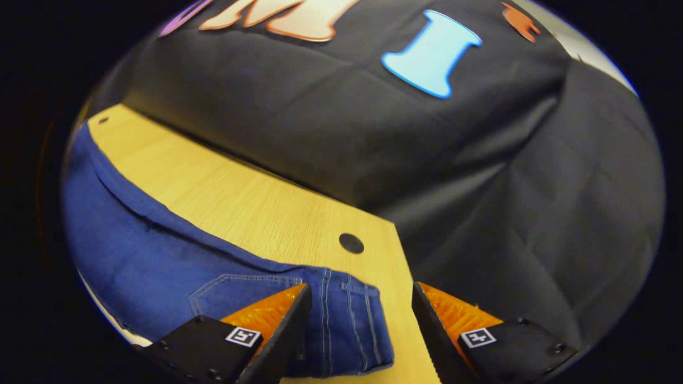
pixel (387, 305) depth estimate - 27.5 cm
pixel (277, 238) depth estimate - 30.9 cm
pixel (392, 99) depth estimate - 35.2 cm
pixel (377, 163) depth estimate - 45.0 cm
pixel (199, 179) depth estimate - 32.2 cm
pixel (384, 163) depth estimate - 45.3 cm
